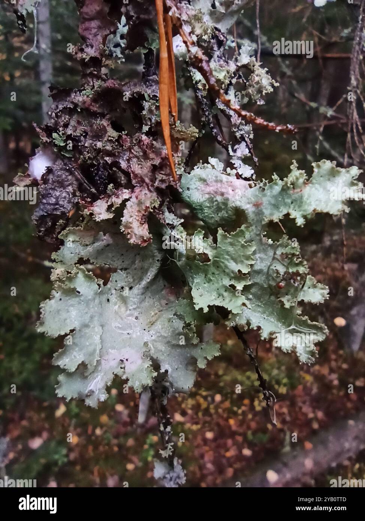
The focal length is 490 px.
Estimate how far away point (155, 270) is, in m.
0.12
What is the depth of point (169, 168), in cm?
11.2
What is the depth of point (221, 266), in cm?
10.9
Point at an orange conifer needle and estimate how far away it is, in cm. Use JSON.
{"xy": [172, 69], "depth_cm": 11.0}
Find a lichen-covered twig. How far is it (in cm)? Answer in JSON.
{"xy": [260, 376], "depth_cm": 13.3}
